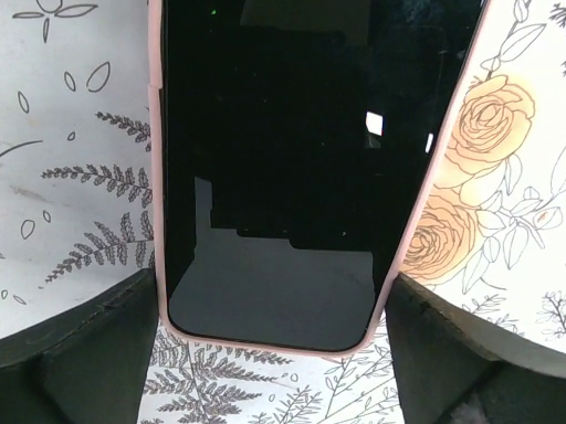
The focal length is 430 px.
The surface at (244, 385) sits one hundred eighty-two millimetres from the camera.
The camera sees the surface at (43, 22) at a depth of one hundred eight millimetres.
The surface at (492, 343) sits eighty-three millimetres from the camera.
The surface at (128, 23) lies at roughly one hundred eight millimetres from the camera.
The distance between the lens and the surface at (112, 104) is one hundred nineteen millimetres.
Straight-line distance, the surface at (492, 343) to the surface at (370, 257): fifty millimetres.
Between the surface at (370, 257) and the surface at (421, 342), the one more in the foreground is the surface at (421, 342).
